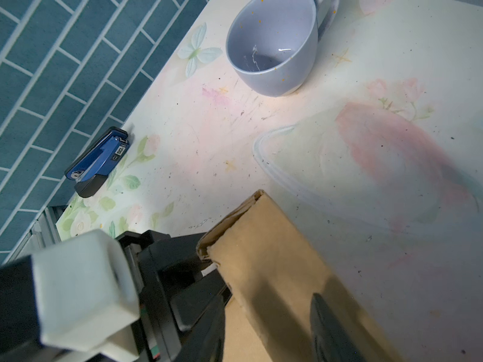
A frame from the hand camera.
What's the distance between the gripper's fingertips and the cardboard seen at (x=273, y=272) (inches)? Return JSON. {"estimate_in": 0.7}
